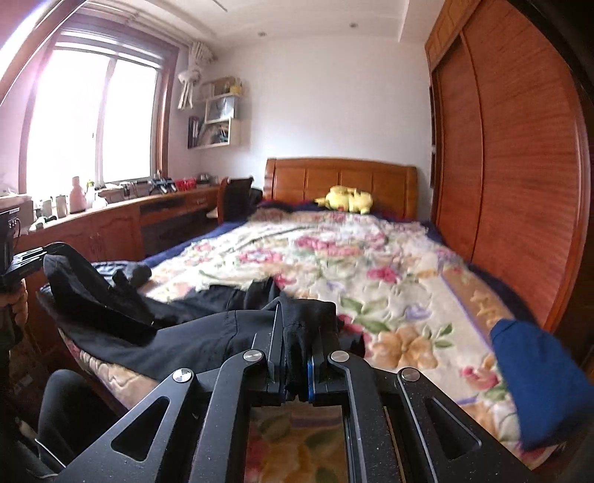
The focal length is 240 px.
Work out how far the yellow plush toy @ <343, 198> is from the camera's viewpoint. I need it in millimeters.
1778 mm.

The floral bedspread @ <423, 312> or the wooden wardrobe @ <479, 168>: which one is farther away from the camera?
The wooden wardrobe.

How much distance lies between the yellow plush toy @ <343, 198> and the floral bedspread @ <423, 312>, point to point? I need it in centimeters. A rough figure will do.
133 cm.

